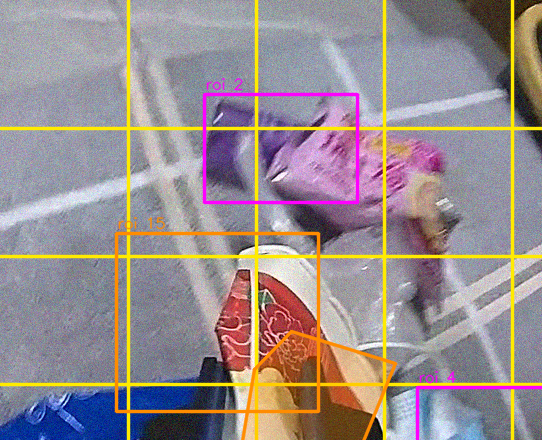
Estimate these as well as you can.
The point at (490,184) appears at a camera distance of 29.2 cm.
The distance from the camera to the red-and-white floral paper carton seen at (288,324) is 13.1 cm.
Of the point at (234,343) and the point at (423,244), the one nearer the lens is the point at (234,343).
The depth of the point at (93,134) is 23.4 cm.
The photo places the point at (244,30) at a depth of 62.9 cm.
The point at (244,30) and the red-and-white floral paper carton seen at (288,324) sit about 57.6 cm from each other.
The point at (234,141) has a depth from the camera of 22.3 cm.
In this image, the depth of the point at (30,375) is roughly 17.7 cm.
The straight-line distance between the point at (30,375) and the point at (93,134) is 12.3 cm.
